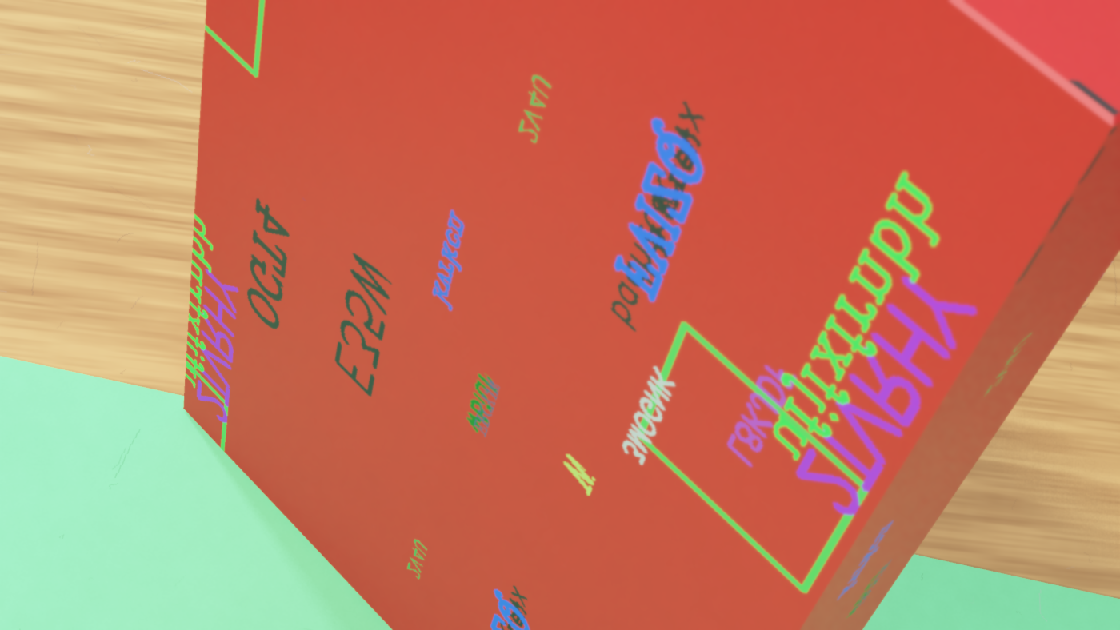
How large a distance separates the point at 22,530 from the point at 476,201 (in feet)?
0.644

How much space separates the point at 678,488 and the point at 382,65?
0.333 ft

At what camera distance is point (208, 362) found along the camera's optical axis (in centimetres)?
48.9

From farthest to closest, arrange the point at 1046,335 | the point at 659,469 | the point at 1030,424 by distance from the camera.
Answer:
the point at 1030,424
the point at 659,469
the point at 1046,335

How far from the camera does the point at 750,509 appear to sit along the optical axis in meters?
0.341

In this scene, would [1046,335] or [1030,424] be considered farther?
[1030,424]

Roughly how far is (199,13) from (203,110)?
8.18 inches

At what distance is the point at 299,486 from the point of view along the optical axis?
0.485m

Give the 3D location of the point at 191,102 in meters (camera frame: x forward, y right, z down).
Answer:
(0.592, -0.120, -0.069)

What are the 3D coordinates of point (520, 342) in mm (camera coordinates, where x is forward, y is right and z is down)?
(371, -8, 6)

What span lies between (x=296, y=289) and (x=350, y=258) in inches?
1.21

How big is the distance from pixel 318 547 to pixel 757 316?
21.8cm

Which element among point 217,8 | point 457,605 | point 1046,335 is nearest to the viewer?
point 1046,335

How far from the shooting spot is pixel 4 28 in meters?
0.596

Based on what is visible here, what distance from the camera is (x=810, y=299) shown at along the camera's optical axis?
0.301 meters

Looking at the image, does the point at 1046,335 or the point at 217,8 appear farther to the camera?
the point at 217,8

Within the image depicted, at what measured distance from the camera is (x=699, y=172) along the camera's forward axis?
305 mm

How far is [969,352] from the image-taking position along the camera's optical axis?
28.0 centimetres

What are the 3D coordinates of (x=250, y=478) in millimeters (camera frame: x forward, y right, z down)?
(507, -86, 46)

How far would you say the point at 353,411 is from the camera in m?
0.441

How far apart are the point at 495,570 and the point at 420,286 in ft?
0.256

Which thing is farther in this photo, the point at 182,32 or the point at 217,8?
the point at 182,32

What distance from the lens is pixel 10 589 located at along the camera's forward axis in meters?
0.473
